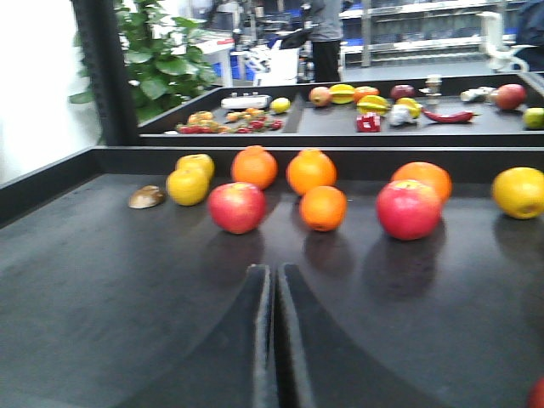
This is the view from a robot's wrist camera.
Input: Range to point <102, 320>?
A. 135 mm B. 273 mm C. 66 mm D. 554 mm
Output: D.
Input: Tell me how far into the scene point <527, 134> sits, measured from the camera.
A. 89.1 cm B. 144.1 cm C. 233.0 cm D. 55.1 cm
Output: A.
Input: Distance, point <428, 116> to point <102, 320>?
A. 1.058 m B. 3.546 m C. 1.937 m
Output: A.
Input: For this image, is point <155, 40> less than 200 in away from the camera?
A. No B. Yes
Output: B.
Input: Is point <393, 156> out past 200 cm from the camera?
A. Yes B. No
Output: B.
